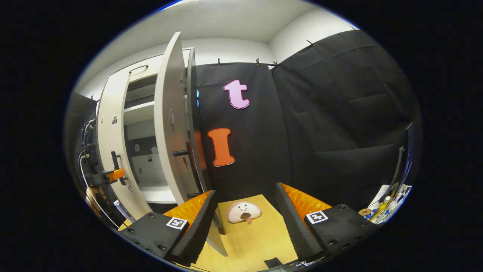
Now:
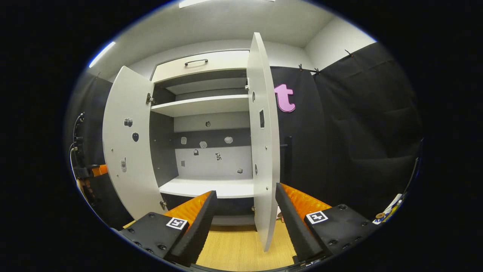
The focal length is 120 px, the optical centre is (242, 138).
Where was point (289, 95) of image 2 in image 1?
[242, 91]
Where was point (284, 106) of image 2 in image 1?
[237, 103]
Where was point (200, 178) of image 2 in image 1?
[157, 184]
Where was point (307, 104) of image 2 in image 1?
[263, 98]
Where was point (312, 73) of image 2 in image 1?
[270, 67]
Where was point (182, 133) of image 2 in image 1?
[134, 141]
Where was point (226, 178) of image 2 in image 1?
hidden
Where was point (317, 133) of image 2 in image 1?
[276, 128]
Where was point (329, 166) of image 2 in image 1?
[294, 160]
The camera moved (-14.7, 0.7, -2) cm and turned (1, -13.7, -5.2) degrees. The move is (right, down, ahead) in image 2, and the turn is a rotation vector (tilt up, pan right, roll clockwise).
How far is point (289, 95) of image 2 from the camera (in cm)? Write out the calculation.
In image 1: (242, 91)
Lens distortion: too large to triangulate
Depth ≈ 92.8 cm
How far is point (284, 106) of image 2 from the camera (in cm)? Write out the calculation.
In image 1: (237, 103)
Lens distortion: too large to triangulate
Depth ≈ 93.2 cm
